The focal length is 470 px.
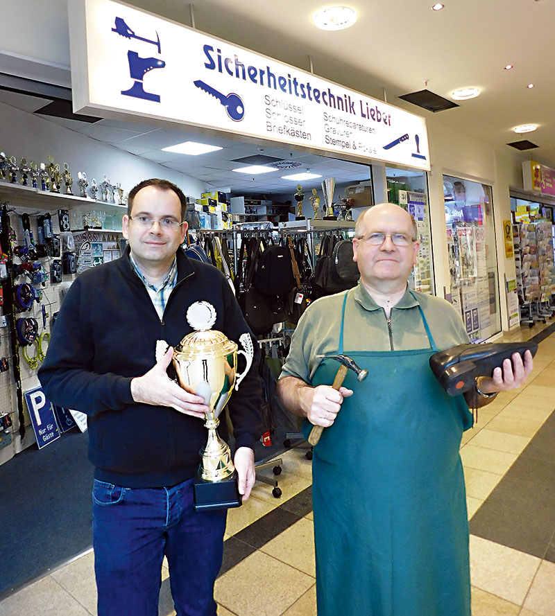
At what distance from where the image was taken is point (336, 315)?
1.51m

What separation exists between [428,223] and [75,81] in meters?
4.97

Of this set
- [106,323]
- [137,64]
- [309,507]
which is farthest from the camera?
[309,507]

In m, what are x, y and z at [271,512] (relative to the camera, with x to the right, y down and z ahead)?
(-0.04, 1.26, 2.91)

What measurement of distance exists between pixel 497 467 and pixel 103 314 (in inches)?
124

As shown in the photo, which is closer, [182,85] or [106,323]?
[106,323]

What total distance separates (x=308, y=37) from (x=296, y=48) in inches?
7.2

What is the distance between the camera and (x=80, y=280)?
1.33m

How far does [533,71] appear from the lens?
4578mm

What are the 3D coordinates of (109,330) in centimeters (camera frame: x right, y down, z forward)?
(-46, 6, 129)

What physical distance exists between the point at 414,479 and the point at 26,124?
17.7 feet

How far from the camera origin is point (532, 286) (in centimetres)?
934

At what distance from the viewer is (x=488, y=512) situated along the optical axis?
2.80m

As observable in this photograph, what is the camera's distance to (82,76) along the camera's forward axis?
2.04 m

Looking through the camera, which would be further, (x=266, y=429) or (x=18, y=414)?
(x=18, y=414)

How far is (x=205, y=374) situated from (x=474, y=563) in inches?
77.4

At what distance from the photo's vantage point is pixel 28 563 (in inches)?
101

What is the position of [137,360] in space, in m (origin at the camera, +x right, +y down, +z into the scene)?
(-0.38, 0.14, 1.29)

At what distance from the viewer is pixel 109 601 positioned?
50.6 inches

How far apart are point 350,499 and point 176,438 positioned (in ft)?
1.74

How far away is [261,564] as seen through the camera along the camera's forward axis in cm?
241

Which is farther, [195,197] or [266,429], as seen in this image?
[195,197]

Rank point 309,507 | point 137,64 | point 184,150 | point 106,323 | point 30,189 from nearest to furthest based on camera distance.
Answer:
point 106,323
point 137,64
point 309,507
point 30,189
point 184,150
